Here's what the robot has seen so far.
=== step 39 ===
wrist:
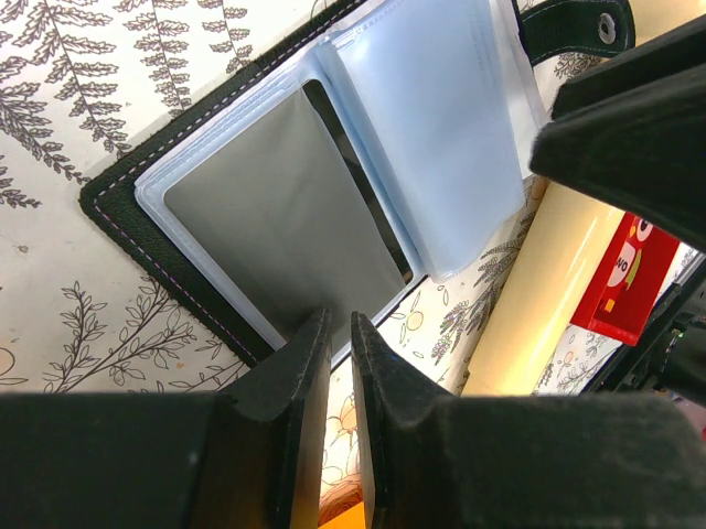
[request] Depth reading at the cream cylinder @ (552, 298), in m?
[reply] 0.190
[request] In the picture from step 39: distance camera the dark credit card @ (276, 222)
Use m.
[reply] 0.128
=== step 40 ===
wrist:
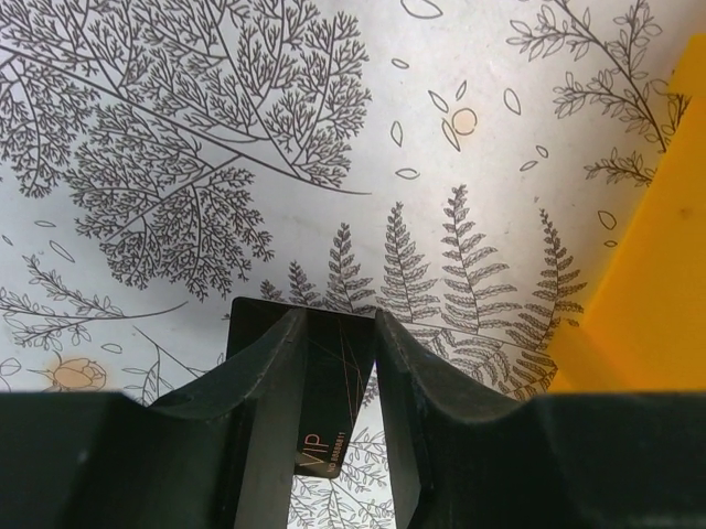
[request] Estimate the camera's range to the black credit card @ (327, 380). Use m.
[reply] 0.164
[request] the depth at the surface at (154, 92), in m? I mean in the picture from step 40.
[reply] 0.117
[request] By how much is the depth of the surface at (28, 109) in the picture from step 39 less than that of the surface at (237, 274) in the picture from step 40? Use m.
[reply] 0.046
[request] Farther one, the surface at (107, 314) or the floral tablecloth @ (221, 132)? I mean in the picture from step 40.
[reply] surface at (107, 314)
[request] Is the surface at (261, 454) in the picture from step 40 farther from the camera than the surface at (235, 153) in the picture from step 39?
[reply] no
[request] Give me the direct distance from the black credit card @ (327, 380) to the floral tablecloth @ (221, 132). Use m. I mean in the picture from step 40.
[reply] 0.096
